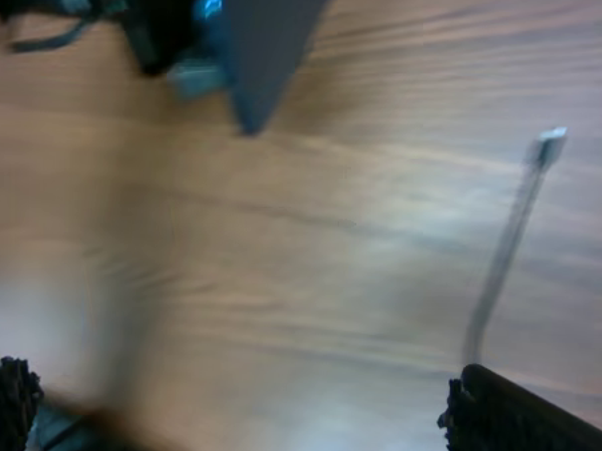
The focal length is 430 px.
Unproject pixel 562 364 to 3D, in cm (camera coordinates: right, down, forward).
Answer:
(19.4, 10.5, 34.7)

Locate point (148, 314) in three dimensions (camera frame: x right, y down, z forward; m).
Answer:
(-0.170, 0.099, 0.466)

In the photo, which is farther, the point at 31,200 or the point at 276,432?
the point at 31,200

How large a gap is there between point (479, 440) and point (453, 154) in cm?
31.3

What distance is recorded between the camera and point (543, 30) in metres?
0.355

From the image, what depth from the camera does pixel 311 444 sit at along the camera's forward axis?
406 mm

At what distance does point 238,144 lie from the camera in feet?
1.427

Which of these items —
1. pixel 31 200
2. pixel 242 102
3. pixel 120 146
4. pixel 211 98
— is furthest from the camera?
pixel 31 200

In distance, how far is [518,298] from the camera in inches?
14.05

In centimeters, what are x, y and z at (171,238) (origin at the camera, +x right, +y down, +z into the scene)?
(-14.1, 1.4, 45.8)

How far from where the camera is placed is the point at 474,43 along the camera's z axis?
37.0 cm

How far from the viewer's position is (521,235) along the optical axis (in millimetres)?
357

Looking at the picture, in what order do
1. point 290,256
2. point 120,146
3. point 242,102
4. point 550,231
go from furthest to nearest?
point 120,146
point 290,256
point 550,231
point 242,102

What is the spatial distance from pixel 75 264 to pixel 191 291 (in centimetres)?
16.9

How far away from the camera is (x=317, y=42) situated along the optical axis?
0.411 m

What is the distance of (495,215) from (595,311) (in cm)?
9.6

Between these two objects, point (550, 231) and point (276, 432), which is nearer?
point (550, 231)

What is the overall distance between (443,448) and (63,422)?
1.355 feet

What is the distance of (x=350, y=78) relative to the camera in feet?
1.317

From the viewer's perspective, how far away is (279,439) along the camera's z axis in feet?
1.362

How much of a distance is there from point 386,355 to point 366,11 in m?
0.306

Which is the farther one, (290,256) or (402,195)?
(290,256)

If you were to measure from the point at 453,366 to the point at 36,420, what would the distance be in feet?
1.550
